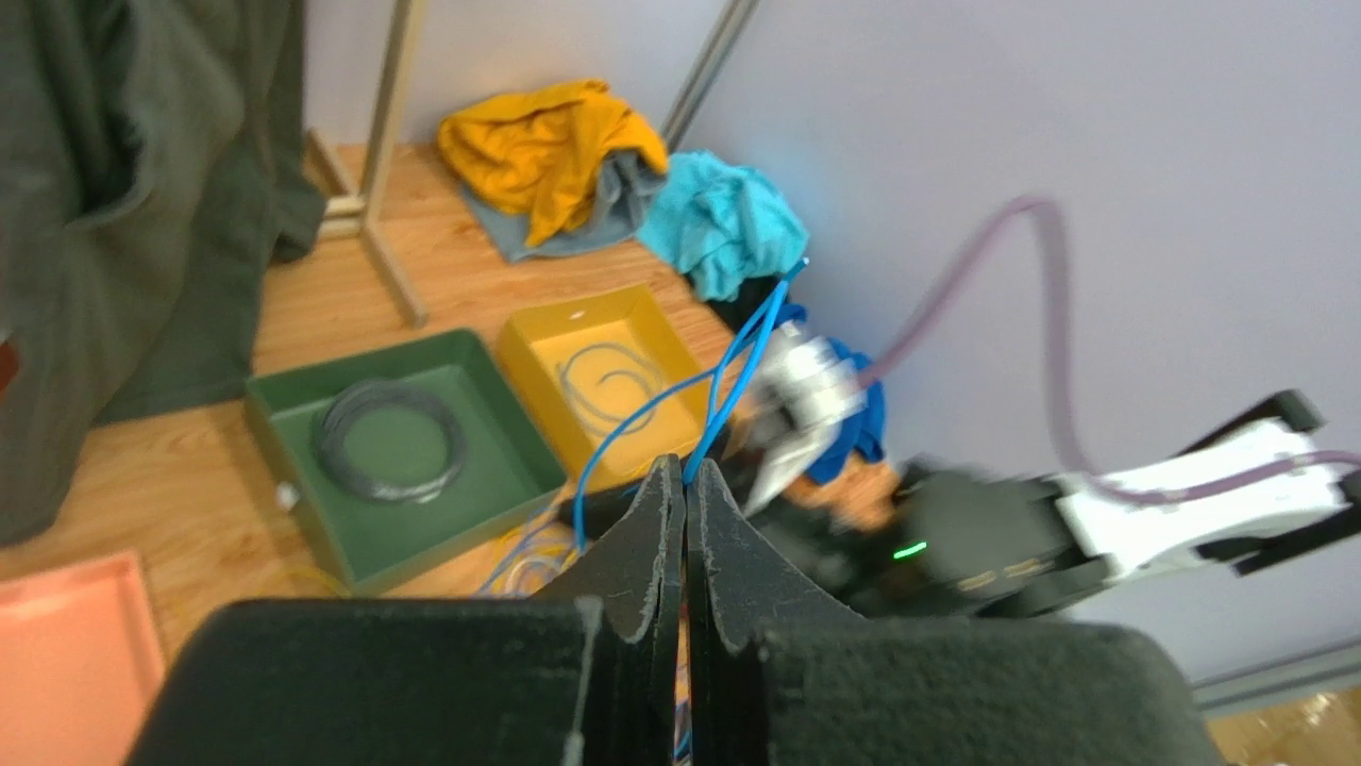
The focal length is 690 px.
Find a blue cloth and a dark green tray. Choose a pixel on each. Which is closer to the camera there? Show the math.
Blue cloth: at (720, 230), depth ~ 90.9 cm
Dark green tray: at (380, 540), depth ~ 55.3 cm
Comparison: 55.3 < 90.9
Closer to the camera: dark green tray
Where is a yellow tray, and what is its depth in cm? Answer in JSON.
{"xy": [598, 342], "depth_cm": 79.3}
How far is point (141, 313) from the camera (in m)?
0.45
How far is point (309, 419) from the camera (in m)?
0.58
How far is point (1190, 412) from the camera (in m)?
0.70
